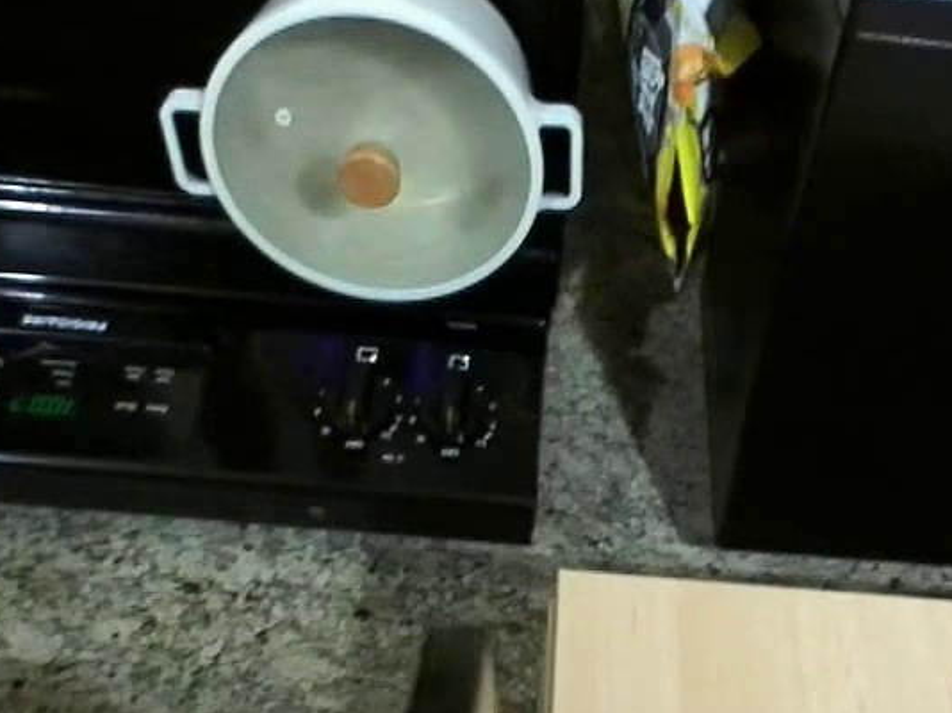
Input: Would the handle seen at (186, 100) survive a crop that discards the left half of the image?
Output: No.
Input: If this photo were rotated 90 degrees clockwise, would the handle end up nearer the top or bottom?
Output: Top.
